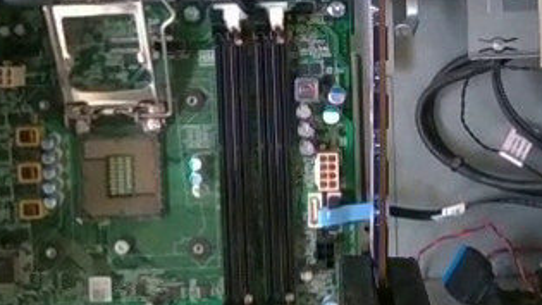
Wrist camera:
### To get the chip socket @ (119,168) more centred, should the arm rotate the camera a bit right?
A: yes
B: no
B

### After a horizontal flip of this frame, like a selfie preview, where would the chip socket @ (119,168) appear: right or left?
A: right
B: left
A

